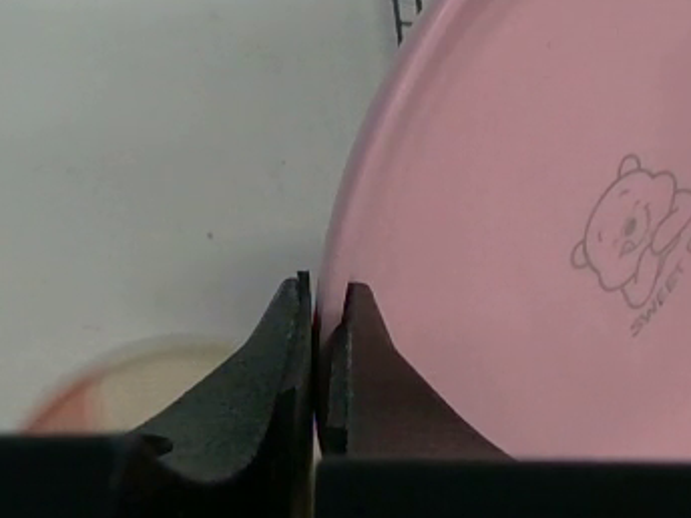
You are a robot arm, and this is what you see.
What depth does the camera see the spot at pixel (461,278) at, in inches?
About 6.7 inches from the camera.

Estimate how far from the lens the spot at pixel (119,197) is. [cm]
Maybe 39.7 centimeters.

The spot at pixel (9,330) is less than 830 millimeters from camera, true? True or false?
True

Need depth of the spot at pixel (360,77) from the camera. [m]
Maybe 0.494 meters.

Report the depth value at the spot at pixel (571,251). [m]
0.186 meters, roughly.

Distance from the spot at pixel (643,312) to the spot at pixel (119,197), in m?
Close to 0.274 meters.

